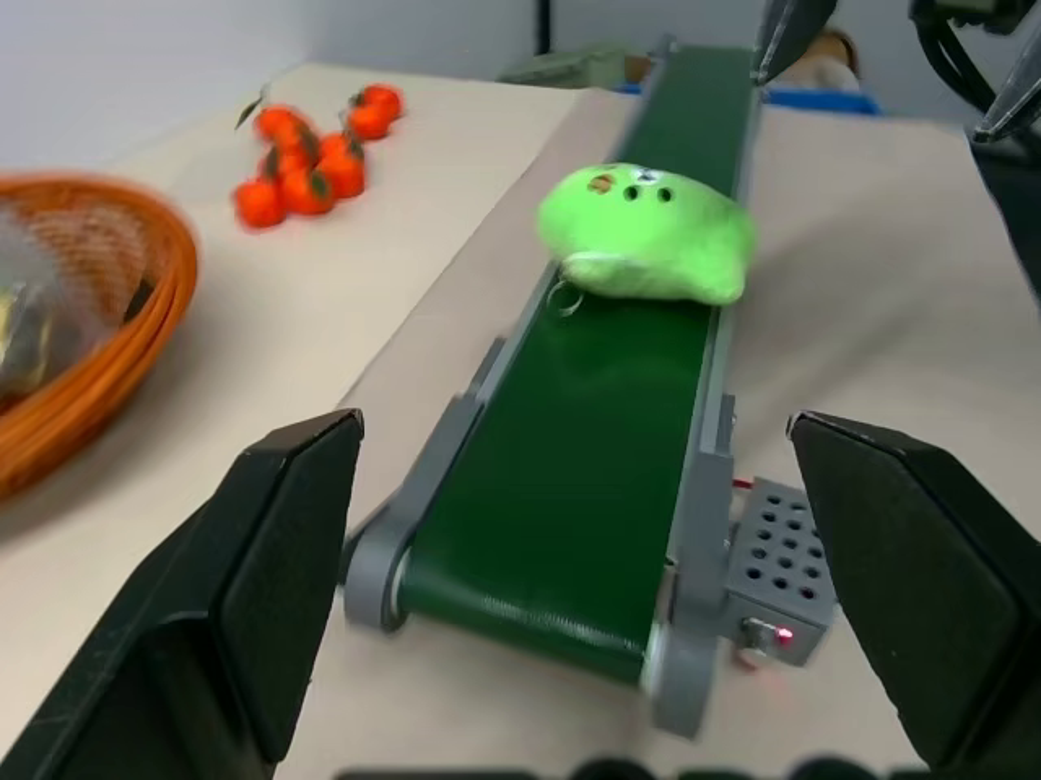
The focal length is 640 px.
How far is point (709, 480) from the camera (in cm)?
22.1
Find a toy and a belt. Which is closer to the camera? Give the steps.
Toy: at (646, 234), depth ≈ 27.4 cm
Belt: at (568, 489), depth ≈ 22.3 cm
Compare the depths: 22.3 < 27.4
Closer: belt
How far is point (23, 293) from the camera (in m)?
0.286
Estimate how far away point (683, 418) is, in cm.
24.6
